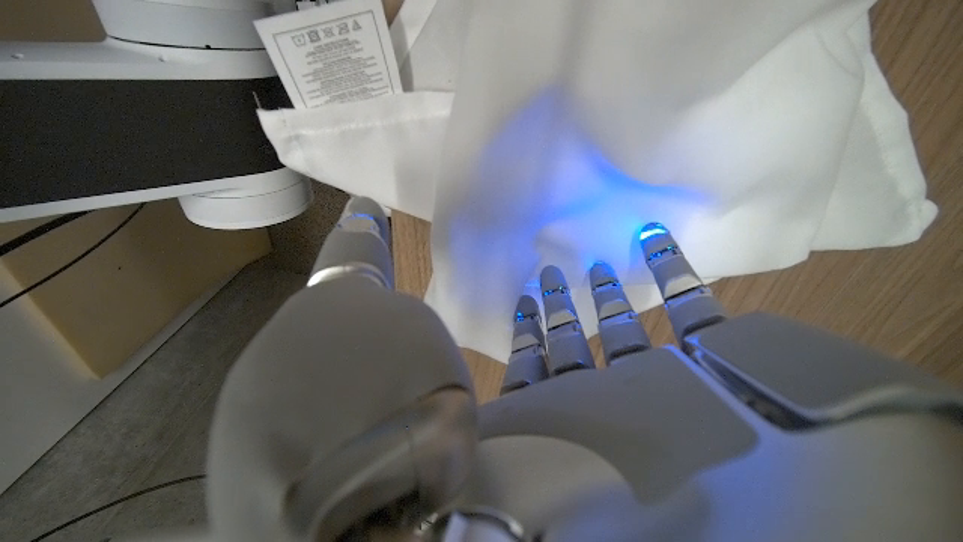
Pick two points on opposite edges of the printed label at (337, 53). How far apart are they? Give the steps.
True size ≈ 5.0 cm
Edges: (275, 69), (390, 40)
Apparent size = sqrt((390 - 275)^2 + (69 - 40)^2) = 119 px
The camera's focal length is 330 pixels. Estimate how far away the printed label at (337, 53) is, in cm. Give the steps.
Depth = focal length * true size / apparent size = 330 * 5.0 / 119 = 13.9 cm
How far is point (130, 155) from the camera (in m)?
0.323
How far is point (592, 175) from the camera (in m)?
0.149
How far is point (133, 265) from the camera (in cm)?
83.2
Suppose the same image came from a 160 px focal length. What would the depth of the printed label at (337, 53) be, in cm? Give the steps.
Depth = focal length * true size / apparent size = 160 * 5.0 / 119 = 6.7 cm
